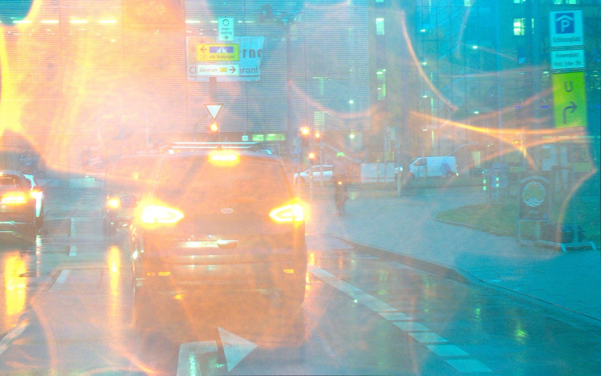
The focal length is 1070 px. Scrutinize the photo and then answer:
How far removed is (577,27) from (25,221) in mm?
12081

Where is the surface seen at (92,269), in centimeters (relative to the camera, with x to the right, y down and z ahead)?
(-198, 81, 1032)

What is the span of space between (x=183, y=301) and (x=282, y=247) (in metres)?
1.18

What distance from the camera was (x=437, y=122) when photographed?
1735 cm

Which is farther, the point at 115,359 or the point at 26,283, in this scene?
the point at 26,283

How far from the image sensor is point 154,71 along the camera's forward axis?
40.1 meters

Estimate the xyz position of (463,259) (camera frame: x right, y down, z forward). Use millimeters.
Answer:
(2651, 1194, 17201)

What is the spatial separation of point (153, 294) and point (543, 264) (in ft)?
27.4

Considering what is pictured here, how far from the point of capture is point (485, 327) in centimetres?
1706

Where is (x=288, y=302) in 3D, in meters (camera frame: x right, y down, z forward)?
(-0.10, 1.17, 10.70)

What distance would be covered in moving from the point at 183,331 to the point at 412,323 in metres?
2.29

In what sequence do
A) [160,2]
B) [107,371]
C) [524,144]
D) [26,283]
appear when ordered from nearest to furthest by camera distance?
1. [107,371]
2. [524,144]
3. [26,283]
4. [160,2]

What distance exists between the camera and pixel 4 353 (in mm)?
8994

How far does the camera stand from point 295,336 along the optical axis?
10.6 m

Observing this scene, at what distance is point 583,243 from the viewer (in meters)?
16.9

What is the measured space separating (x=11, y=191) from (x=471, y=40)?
10582 millimetres

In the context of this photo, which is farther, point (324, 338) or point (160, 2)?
point (160, 2)

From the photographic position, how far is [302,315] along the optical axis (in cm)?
1076

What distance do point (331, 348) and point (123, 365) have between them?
6.68 feet

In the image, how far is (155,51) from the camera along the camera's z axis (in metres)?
40.1

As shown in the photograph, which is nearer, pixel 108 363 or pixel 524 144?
pixel 108 363

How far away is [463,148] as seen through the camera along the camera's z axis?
17.2m

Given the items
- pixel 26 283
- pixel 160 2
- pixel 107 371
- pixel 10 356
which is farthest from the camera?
pixel 160 2
